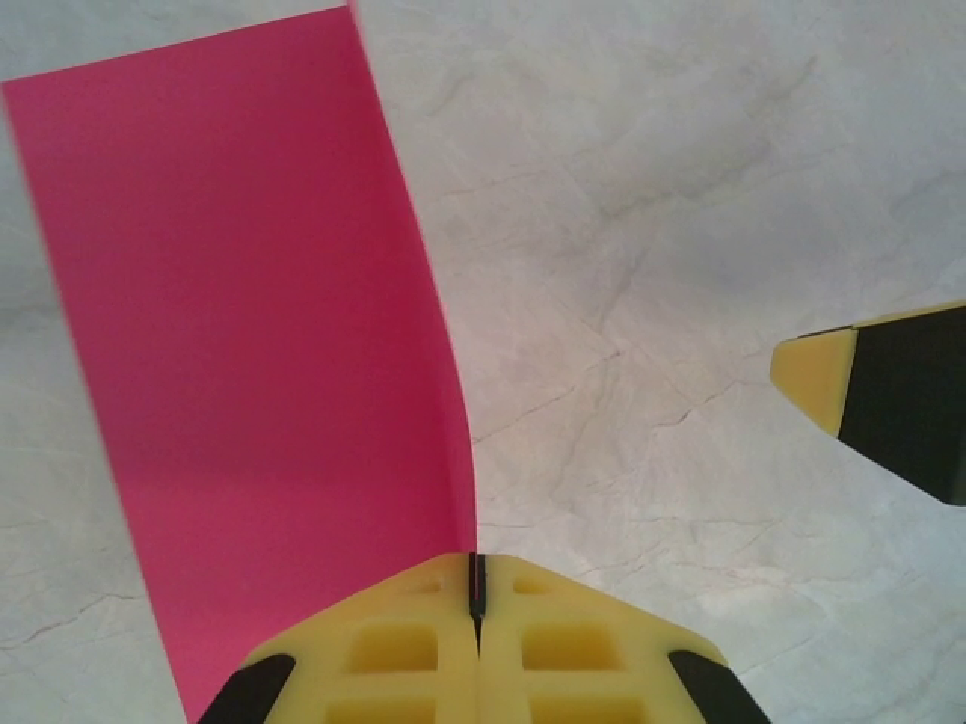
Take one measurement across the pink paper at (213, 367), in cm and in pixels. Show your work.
True size: about 15.4 cm
Edge pixels: (94, 402), (436, 303)
Size in the image = sqrt((436 - 94)^2 + (402 - 303)^2) = 356 px
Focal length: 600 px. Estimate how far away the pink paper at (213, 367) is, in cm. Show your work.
Depth = focal length * true size / size in the image = 600 * 15.4 / 356 = 26.0 cm
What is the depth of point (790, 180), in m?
0.401
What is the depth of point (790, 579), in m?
0.344
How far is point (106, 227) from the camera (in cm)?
25.0
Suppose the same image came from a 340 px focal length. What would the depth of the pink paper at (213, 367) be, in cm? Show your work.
Depth = focal length * true size / size in the image = 340 * 15.4 / 356 = 14.7 cm
